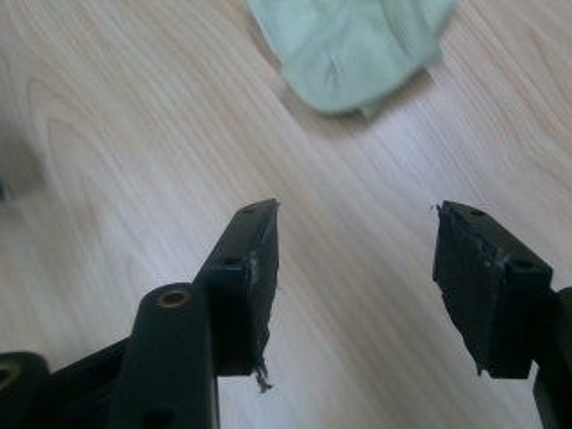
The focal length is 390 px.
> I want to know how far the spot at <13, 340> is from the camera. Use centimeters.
18.4
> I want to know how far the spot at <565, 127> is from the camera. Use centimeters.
17.2
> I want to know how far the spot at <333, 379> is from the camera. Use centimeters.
16.0
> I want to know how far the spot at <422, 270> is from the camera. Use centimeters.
16.6
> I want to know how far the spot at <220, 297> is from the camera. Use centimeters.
7.4
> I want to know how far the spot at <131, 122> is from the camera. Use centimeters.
20.3
